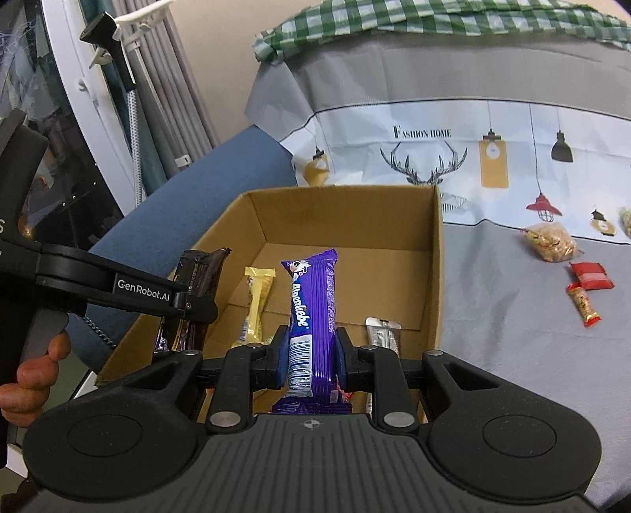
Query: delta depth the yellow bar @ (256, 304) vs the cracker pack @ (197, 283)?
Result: approx. 11.9 cm
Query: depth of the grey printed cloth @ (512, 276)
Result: approx. 34.2 cm
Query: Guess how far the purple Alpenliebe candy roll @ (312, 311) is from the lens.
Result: approx. 13.7 cm
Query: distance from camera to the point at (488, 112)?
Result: approx. 46.7 cm
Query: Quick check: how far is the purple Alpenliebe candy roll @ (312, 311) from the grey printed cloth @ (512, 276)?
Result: approx. 34.4 cm
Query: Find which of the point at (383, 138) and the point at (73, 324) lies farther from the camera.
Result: the point at (383, 138)
